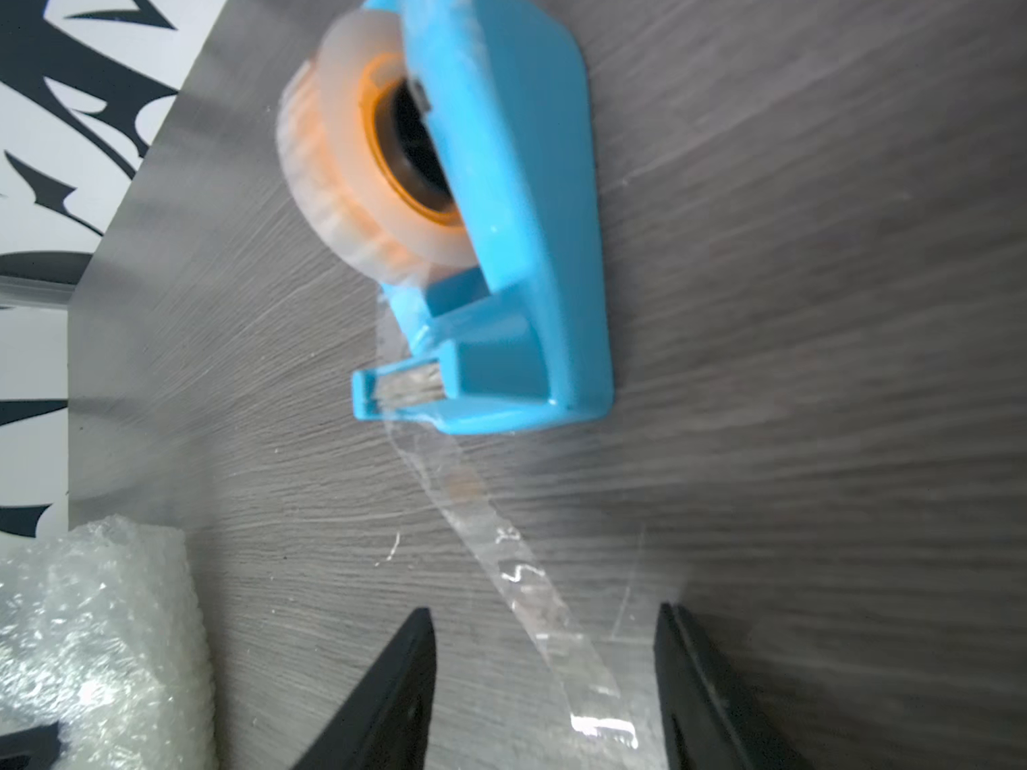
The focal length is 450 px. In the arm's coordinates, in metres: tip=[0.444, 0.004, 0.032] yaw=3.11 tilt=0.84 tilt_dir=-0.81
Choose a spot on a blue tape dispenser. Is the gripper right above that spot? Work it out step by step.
Blue tape dispenser: pixel (521, 192)
Going straight down, the gripper lands at: (607, 600)
Offset right in the image ≈ -0.001 m
Offset up in the image ≈ 0.083 m
Image right, in the arm's axes = (cos(yaw), sin(yaw)) = (cos(3.11), sin(3.11)) = (-1.000, 0.032)
Image up, in the arm's axes = (-sin(yaw), cos(yaw)) = (-0.032, -1.000)
Move = offset right · image right + offset up · image up = -0.001 · (-1.000, 0.032) + 0.083 · (-0.032, -1.000) = (-0.002, -0.083) m
Goal = tip + move = (0.444, 0.004) + (-0.002, -0.083) = (0.442, -0.079) m
Distance to move = √((-0.002)² + (-0.083)²) = 0.083 m
Lined up (within 0.02 m)? 0.083 ≥ 0.02, so no
